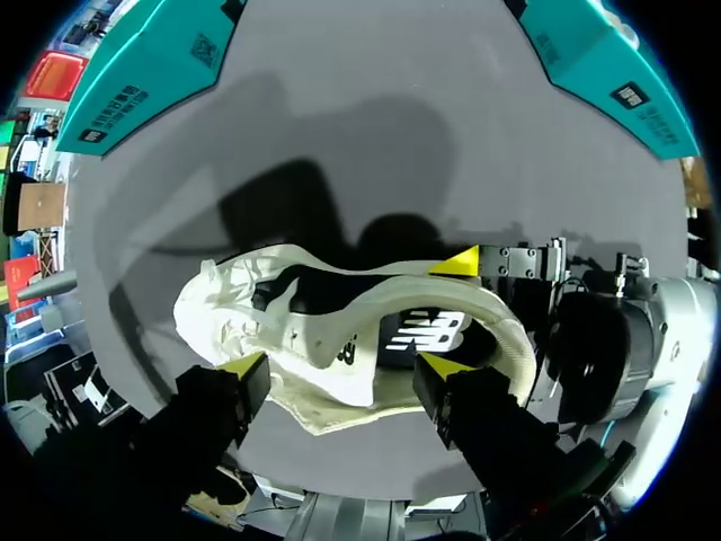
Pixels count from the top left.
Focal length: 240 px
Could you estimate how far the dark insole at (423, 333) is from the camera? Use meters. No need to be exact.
Approximately 0.15 m
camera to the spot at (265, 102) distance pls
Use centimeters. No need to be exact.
Approximately 19 cm
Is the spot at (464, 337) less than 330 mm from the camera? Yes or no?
Yes
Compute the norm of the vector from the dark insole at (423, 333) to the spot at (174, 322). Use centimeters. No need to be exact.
Approximately 30 cm
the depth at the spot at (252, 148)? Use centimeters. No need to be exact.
Approximately 20 cm
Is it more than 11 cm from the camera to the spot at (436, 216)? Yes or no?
Yes
